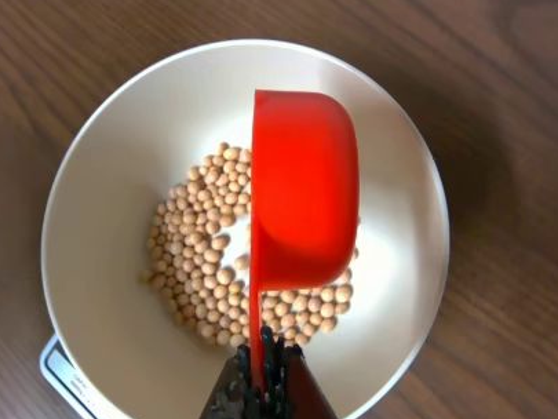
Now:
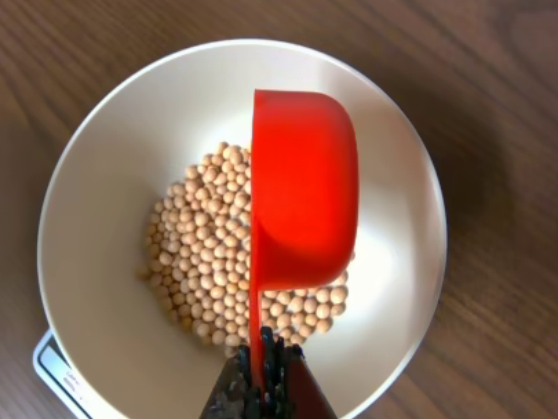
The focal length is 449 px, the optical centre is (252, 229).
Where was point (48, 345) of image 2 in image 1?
[55, 349]
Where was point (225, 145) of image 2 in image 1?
[225, 146]
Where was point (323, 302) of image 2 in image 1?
[327, 301]
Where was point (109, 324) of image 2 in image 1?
[114, 327]
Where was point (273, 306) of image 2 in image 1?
[278, 306]
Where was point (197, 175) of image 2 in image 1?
[199, 177]
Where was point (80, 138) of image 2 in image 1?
[82, 140]
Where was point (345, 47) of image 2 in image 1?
[344, 45]
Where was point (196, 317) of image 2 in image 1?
[200, 318]
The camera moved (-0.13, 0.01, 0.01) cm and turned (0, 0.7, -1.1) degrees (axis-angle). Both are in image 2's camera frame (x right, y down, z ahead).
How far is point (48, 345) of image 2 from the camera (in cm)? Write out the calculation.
Same point in image 1: (55, 349)
Lens distortion: small
Without the rotation = (55, 349) rotated by (0, -0.7, 1.1) degrees = (46, 346)
Parallax in x = 46 - 48 = -2 px, too small to triangulate
Depth by eye ≈ 27.7 cm
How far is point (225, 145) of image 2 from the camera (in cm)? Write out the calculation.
Same point in image 1: (225, 146)
Lens distortion: small
Without the rotation = (225, 146) rotated by (0, -0.7, 1.1) degrees = (221, 145)
Parallax in x = 221 - 225 = -4 px, too small to triangulate
Depth by eye ≈ 24.2 cm
